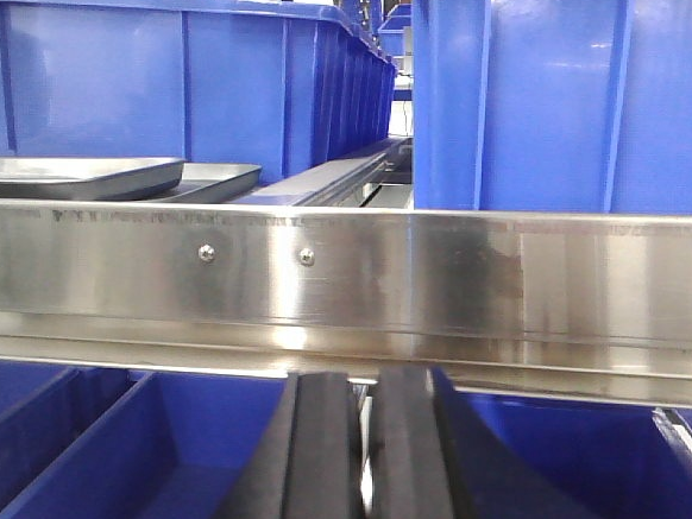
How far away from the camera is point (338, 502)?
0.077 metres

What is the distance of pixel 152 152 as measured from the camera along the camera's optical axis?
0.596 metres

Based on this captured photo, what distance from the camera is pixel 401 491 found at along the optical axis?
0.080 m

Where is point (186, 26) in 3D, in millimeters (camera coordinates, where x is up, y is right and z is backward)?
(221, -151, -559)

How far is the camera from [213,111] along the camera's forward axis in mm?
578

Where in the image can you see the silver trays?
(87, 179)

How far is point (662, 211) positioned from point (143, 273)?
0.901 ft

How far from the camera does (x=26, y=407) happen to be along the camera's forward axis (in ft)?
2.682

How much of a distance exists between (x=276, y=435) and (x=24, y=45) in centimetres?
62.3

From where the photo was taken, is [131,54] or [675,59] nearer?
[675,59]

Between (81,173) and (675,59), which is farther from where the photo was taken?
(81,173)

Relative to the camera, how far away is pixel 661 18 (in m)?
0.280

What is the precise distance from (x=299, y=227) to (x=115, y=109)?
14.97 inches

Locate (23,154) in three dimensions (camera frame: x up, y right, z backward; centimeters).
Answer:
(10.8, -33.2, -61.5)

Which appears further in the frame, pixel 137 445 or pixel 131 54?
pixel 137 445

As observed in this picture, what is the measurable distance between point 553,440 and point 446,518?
90.2 cm

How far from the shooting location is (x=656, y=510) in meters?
0.834

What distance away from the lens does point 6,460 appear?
790 millimetres
